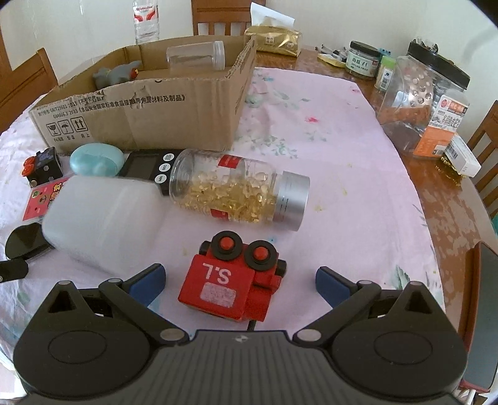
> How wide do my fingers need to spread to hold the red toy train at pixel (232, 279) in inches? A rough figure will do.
approx. 2 inches
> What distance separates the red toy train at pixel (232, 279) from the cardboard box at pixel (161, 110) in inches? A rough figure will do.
approx. 6 inches
